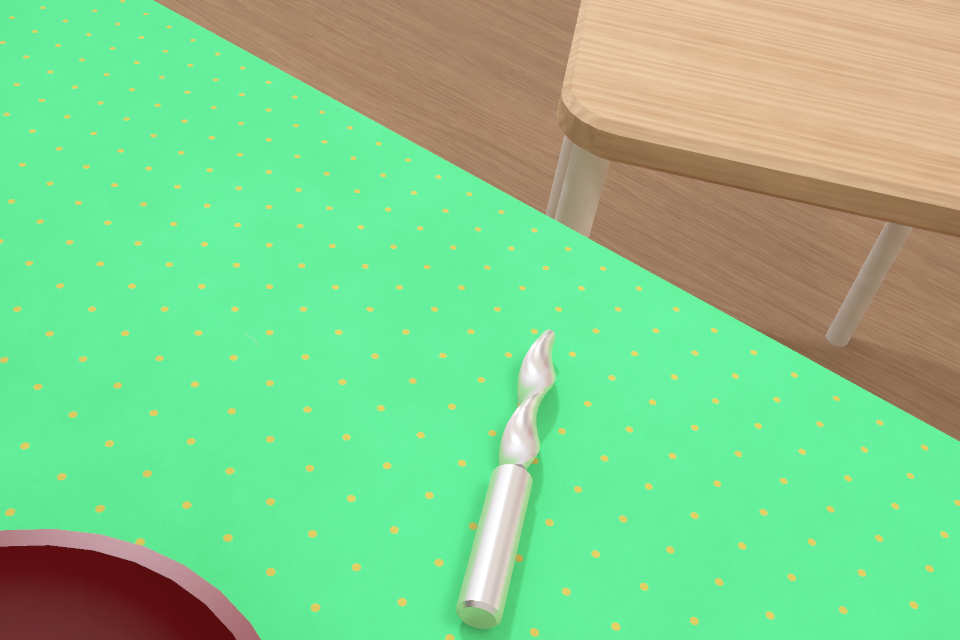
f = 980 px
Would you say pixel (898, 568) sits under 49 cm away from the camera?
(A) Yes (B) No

(A)

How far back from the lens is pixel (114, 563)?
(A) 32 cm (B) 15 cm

(B)

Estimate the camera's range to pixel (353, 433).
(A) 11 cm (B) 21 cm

(B)

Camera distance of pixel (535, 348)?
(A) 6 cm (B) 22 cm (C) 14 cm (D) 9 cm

(B)

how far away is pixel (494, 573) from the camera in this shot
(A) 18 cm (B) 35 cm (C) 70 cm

(A)

